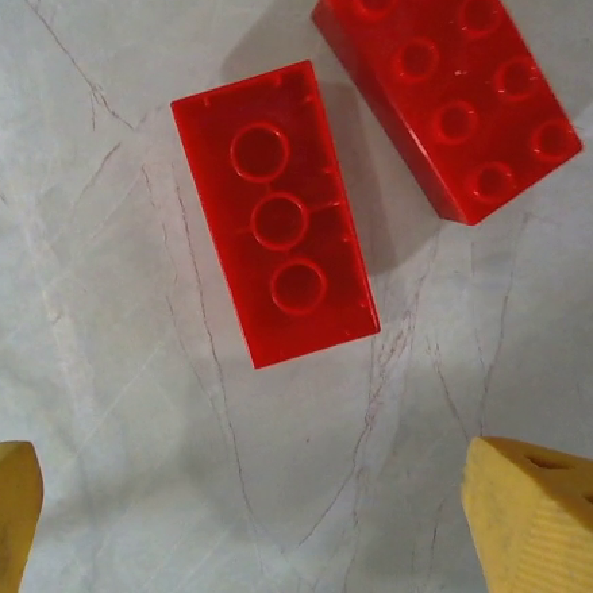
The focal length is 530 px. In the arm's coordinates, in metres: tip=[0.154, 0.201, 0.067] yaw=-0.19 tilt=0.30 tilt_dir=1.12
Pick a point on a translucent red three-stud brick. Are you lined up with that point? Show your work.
Translucent red three-stud brick: pixel (277, 215)
Spot straight below the gripper: (235, 361)
Gap right in the picture ≈ 0.009 m
Gap up in the picture ≈ 0.042 m
Picture right, in the arm's axes = (cos(yaw), sin(yaw)) = (cos(-0.19), sin(-0.19)) = (0.982, -0.189)
Picture up, in the arm's axes = (-sin(yaw), cos(yaw)) = (0.189, 0.982)
Move = gap right · picture right + gap up · picture up = 0.009 · (0.982, -0.189) + 0.042 · (0.189, 0.982) = (0.017, 0.040) m
New position = tip + move = (0.154, 0.201) + (0.017, 0.040) = (0.171, 0.241) m
Length of the move = √(0.017² + 0.040²) = 0.043 m
Lined up (within 0.02 m)? 0.043 ≥ 0.02, so no
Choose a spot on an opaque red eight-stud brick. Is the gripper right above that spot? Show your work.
Opaque red eight-stud brick: pixel (446, 73)
Spot straight below the gripper: (235, 361)
Gap right in the picture ≈ 0.046 m
Gap up in the picture ≈ 0.072 m
Picture right, in the arm's axes = (cos(yaw), sin(yaw)) = (cos(-0.19), sin(-0.19)) = (0.982, -0.189)
Picture up, in the arm's axes = (-sin(yaw), cos(yaw)) = (0.189, 0.982)
Move = gap right · picture right + gap up · picture up = 0.046 · (0.982, -0.189) + 0.072 · (0.189, 0.982) = (0.059, 0.062) m
New position = tip + move = (0.154, 0.201) + (0.059, 0.062) = (0.213, 0.263) m
Length of the move = √(0.059² + 0.062²) = 0.086 m
Lined up (within 0.02 m)? 0.086 ≥ 0.02, so no
